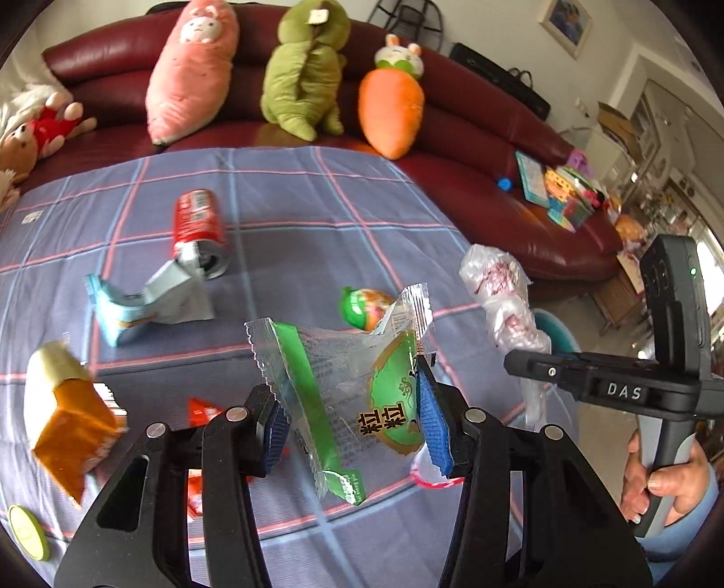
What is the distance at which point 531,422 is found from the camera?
16.5 cm

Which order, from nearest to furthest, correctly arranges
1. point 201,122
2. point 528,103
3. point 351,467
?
point 351,467 < point 201,122 < point 528,103

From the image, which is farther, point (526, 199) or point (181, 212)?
point (526, 199)

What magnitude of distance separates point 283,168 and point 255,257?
0.756 ft

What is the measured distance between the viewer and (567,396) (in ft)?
0.976

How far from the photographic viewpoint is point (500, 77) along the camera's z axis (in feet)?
3.234

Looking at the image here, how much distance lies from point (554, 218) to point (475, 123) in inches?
23.76

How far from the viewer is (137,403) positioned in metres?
0.158

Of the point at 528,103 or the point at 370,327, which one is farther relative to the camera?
the point at 528,103

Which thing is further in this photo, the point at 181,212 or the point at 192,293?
the point at 181,212

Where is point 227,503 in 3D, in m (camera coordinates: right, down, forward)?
(-0.026, 0.042, 0.040)

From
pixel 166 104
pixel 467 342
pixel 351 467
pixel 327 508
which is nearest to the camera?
pixel 351 467

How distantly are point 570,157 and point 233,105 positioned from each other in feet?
5.789

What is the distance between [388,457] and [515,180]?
1476 millimetres

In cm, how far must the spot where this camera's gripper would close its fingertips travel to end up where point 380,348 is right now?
2.9

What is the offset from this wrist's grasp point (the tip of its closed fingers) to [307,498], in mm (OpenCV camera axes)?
(-34, 114, 30)

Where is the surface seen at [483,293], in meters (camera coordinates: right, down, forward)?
(0.095, -0.001, 0.188)

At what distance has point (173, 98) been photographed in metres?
0.489

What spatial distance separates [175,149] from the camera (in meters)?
0.526

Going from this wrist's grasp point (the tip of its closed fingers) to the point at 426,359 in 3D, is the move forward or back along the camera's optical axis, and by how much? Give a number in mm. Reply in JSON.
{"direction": "back", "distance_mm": 20}

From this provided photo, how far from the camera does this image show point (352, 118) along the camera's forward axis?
80.0 centimetres

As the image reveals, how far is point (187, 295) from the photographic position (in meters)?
0.207

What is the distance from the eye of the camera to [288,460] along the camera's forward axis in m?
0.176

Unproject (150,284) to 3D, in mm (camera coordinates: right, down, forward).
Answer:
(-167, -8, 184)

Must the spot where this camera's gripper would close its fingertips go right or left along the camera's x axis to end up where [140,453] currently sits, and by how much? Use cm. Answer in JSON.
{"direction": "left", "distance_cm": 5.7}

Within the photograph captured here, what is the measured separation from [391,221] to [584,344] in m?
1.682

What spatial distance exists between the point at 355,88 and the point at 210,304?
89.1cm
